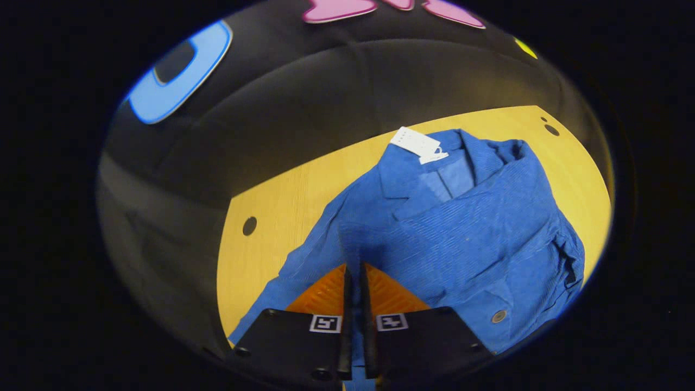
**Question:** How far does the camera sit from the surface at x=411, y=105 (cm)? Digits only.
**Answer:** 31.2

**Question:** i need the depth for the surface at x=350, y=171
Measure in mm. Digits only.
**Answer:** 355

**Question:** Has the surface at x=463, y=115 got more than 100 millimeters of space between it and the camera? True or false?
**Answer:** true

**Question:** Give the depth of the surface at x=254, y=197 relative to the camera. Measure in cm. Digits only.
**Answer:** 44.1

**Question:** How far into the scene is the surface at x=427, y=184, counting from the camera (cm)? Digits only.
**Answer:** 26.4

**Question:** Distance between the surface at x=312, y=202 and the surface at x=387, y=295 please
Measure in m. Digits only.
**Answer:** 0.280

